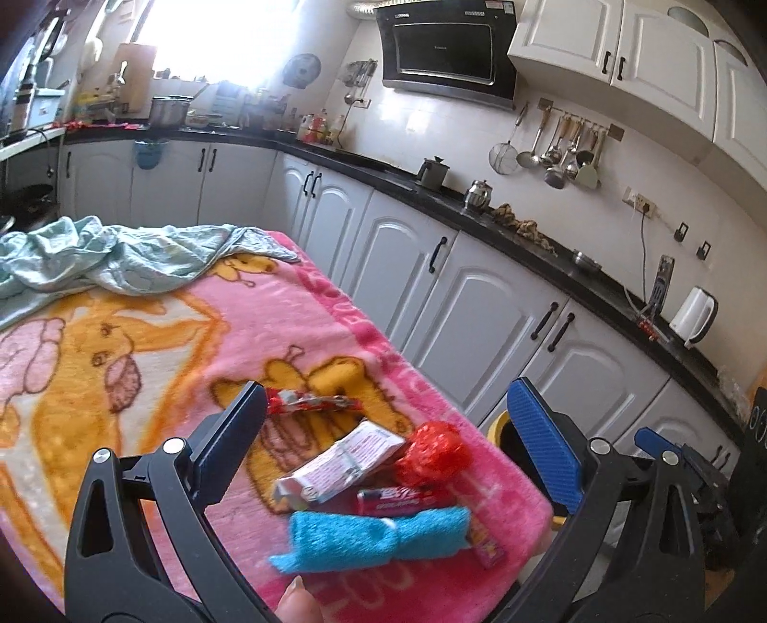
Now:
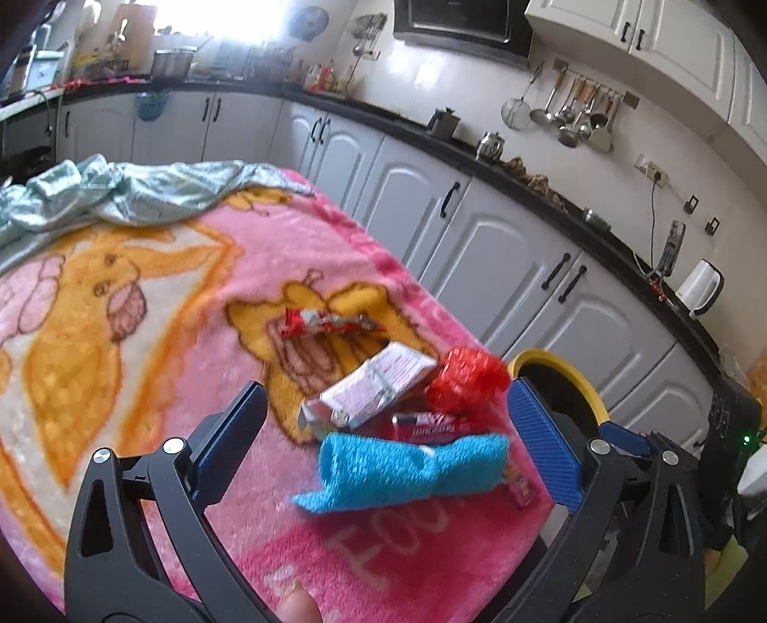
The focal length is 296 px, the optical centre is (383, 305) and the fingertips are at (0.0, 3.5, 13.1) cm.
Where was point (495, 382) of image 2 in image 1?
[456, 461]
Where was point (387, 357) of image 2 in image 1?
[357, 437]
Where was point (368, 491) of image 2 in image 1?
[327, 559]
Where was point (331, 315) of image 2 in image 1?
[308, 394]
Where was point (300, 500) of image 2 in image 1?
[275, 560]
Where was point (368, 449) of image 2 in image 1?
[329, 525]
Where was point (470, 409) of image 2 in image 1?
[434, 484]
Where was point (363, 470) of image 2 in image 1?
[322, 543]
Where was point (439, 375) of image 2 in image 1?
[405, 453]
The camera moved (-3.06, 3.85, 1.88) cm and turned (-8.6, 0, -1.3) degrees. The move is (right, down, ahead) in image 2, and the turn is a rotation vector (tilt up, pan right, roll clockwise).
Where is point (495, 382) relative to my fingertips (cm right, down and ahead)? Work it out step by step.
Match in image 1: (456, 461)
Lens distortion: large, but it mostly cancels out here
With the camera's turn undone = (456, 461) rotated by (8.6, 0, 1.3) degrees = (449, 409)
Disparity in x = 449 - 495 = -46 px
Pixels from centre = 449 - 383 = 66 px
Depth = (focal length × move right - pixels from centre × move ahead) / disparity = (296 × (-3.06) - 66 × 1.88) / (-46) = (-905.76 - 124.08) / (-46) = -1029.84 / (-46) = 22.4 cm
Right of the camera ≈ 9.1 cm
Down from the camera ≈ 6.3 cm
From the fingertips = (right, down, depth) - fingertips = (9.1, 6.3, 22.4) - (0.0, 3.5, 13.1) = (9.1, 2.8, 9.3) cm
Would closing now pinch that exact spot? no
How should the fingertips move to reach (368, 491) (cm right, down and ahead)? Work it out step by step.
Match in image 1: (327, 559)
Lens distortion: too large to triangulate
Depth ≈ 13.3 cm
Right of the camera ≈ -0.8 cm
Down from the camera ≈ 9.8 cm
From the fingertips = (right, down, depth) - fingertips = (-0.8, 9.8, 13.3) - (0.0, 3.5, 13.1) = (-0.8, 6.3, 0.2) cm
Would closing now pinch that exact spot? no
